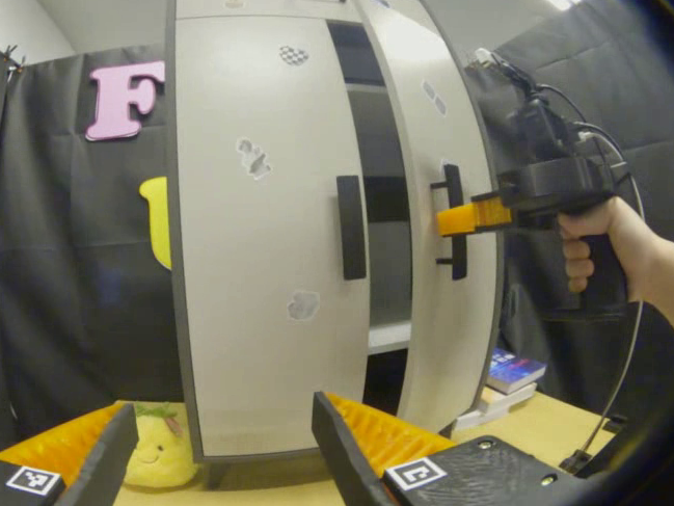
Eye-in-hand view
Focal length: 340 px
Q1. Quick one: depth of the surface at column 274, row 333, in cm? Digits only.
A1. 45.5

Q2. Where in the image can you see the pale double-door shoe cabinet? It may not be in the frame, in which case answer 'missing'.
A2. column 262, row 171

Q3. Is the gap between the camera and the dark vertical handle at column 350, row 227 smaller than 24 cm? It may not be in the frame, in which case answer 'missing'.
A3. No.

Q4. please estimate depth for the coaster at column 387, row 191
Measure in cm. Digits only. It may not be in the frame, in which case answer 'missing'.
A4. missing

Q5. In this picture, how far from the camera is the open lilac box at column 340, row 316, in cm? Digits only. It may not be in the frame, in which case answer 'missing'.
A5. missing

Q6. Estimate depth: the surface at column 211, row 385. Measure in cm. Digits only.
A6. 43.4

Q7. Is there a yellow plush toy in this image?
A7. Yes.

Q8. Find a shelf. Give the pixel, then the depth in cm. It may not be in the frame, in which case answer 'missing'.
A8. column 386, row 336, 58.3 cm

